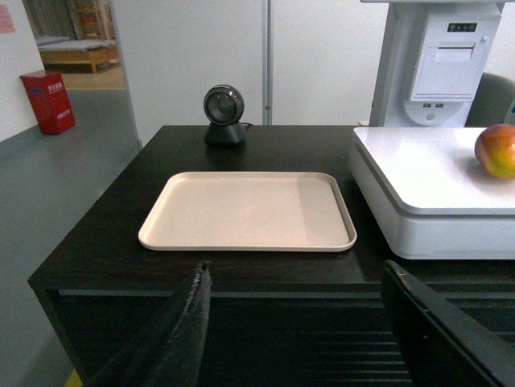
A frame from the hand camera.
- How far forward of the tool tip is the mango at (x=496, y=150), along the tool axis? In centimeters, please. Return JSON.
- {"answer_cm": 30.2}
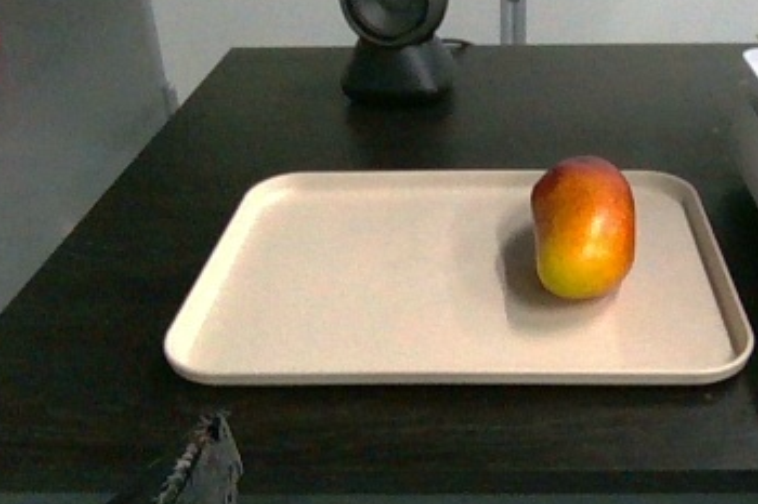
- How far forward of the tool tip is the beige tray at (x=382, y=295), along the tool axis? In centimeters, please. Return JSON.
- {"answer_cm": 34.3}
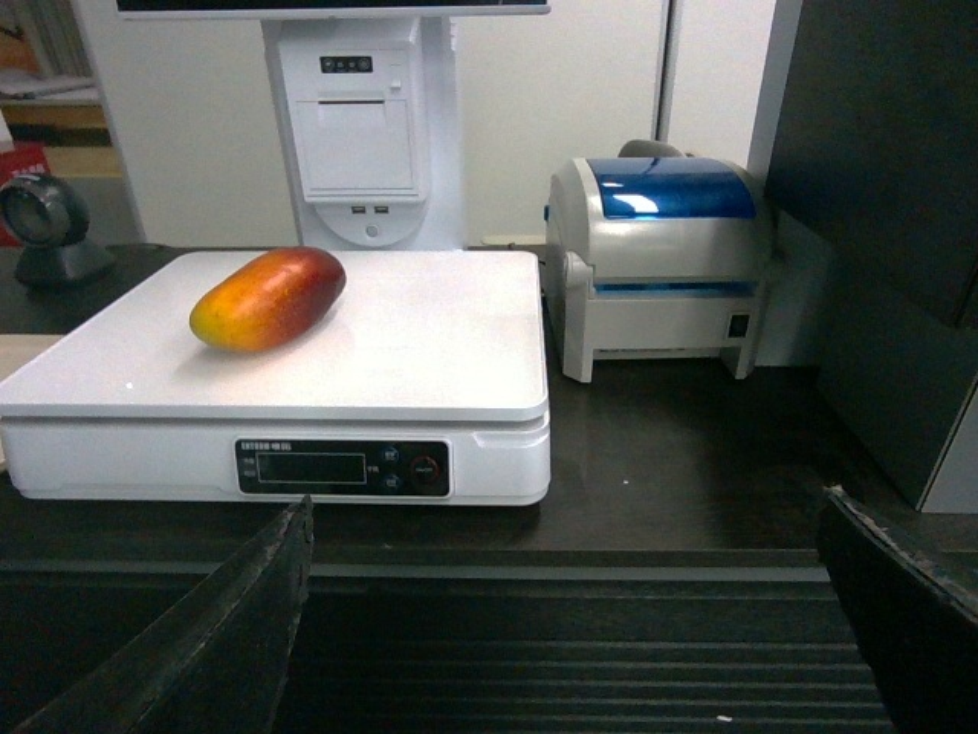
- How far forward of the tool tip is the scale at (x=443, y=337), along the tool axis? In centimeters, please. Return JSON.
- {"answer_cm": 32.9}
